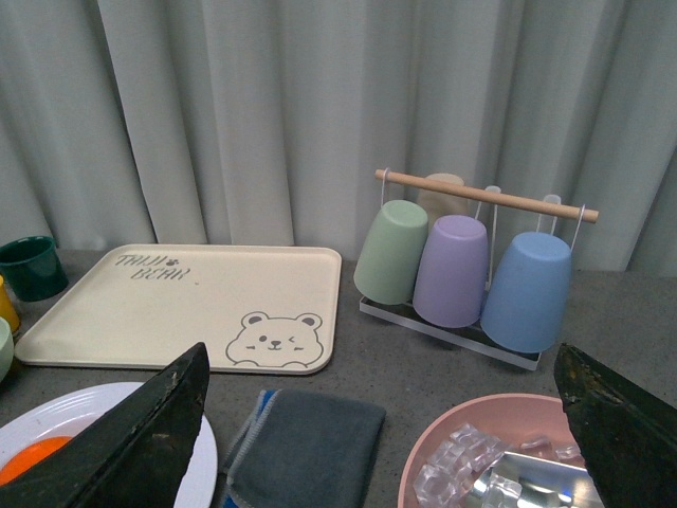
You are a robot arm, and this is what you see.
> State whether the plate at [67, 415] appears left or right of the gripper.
The plate at [67, 415]? left.
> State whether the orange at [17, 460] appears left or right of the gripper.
The orange at [17, 460]? left.
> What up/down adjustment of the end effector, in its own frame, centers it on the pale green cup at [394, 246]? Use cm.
Shift 15cm down.
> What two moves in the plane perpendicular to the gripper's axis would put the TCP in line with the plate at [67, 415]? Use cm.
Go 27cm left and 26cm down.
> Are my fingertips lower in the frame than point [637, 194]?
Yes.
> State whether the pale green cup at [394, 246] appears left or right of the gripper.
The pale green cup at [394, 246]? right.
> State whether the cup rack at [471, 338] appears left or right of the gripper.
The cup rack at [471, 338]? right.
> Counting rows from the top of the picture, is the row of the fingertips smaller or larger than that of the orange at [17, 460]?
The row number is smaller for the fingertips.
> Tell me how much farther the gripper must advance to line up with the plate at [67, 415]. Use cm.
Approx. 19cm.
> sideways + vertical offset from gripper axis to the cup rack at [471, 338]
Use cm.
Go 15cm right and 26cm down.
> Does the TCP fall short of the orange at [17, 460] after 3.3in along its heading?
Yes
